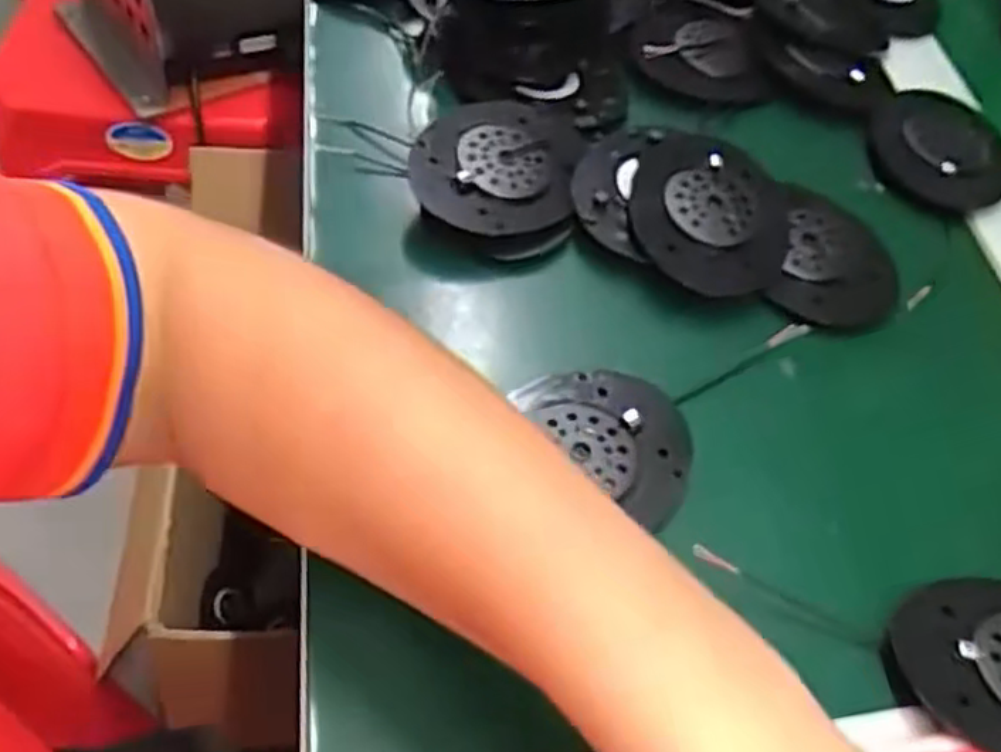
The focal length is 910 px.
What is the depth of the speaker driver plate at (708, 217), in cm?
38.9
